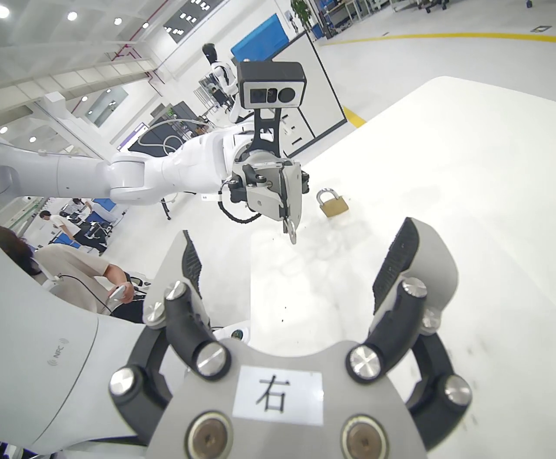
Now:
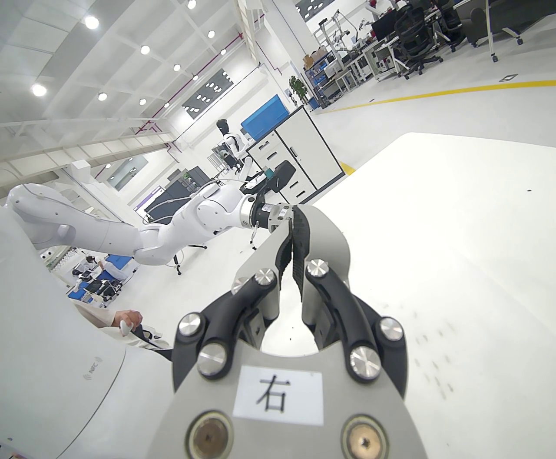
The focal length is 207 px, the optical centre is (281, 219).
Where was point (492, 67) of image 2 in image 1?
[523, 13]
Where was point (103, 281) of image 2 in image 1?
[93, 223]
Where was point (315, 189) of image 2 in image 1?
[313, 137]
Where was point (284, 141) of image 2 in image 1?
hidden
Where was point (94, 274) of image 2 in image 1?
[82, 215]
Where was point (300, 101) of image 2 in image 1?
[302, 27]
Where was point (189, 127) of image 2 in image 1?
[172, 53]
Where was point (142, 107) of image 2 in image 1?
[118, 27]
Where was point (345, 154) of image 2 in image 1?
[350, 97]
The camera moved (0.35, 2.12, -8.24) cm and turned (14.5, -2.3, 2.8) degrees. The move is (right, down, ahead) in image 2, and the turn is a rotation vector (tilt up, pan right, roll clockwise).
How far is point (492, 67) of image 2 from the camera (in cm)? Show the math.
Same point in image 1: (523, 13)
Lens distortion: too large to triangulate
Depth ≈ 200.9 cm
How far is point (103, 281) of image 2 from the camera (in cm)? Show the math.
Same point in image 1: (93, 223)
Lens distortion: too large to triangulate
Depth ≈ 469.8 cm
